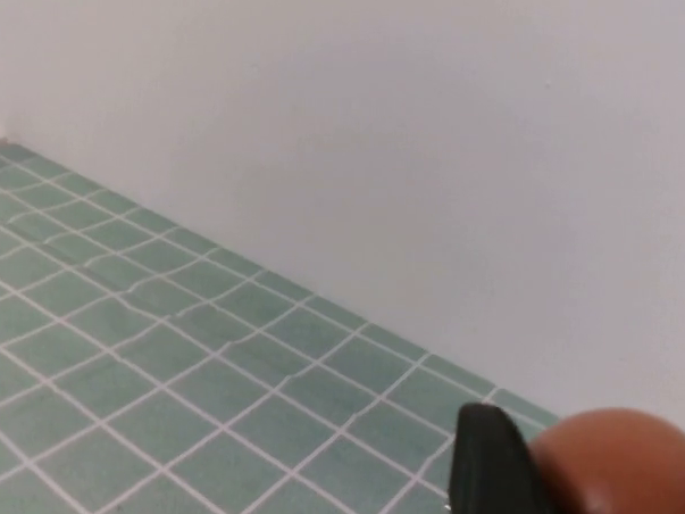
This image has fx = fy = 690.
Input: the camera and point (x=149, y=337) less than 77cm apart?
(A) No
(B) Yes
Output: (B) Yes
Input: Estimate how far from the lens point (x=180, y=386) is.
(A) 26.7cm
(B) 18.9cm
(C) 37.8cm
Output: (C) 37.8cm
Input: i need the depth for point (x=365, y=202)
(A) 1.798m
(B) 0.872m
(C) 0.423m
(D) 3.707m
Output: (C) 0.423m
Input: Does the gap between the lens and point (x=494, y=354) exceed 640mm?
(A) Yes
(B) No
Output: (B) No
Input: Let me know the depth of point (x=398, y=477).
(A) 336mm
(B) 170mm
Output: (A) 336mm
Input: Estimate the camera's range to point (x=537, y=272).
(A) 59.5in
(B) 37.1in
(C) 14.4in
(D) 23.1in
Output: (C) 14.4in
